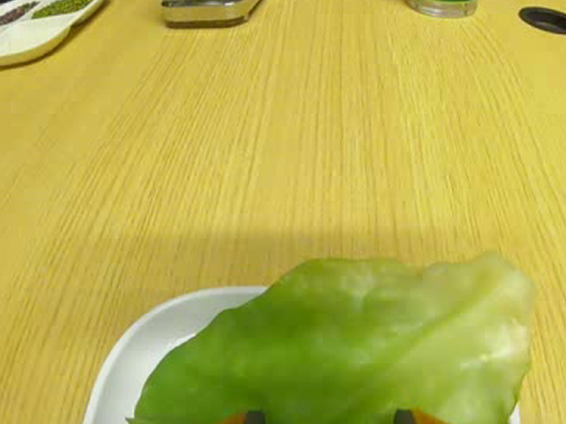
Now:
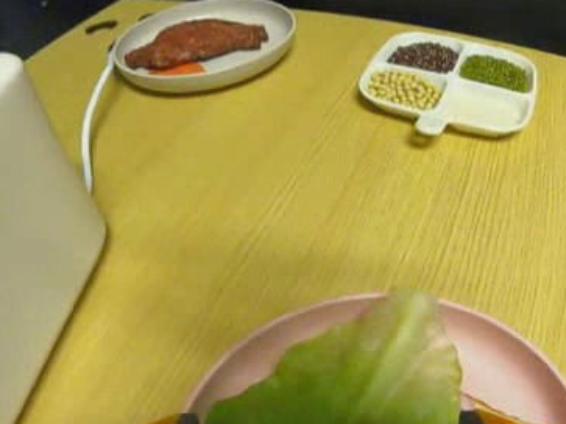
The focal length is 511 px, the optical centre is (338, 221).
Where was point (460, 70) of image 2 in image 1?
[32, 15]
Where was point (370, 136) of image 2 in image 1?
out of view
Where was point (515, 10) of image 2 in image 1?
out of view
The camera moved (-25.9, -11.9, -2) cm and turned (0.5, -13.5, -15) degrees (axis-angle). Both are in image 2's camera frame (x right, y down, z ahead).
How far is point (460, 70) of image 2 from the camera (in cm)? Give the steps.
Same point in image 1: (32, 15)
Lens distortion: too large to triangulate
Estimated depth: about 48.6 cm
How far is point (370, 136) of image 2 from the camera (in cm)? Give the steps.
Same point in image 1: out of view, so can't triangulate
Estimated depth: about 43.3 cm
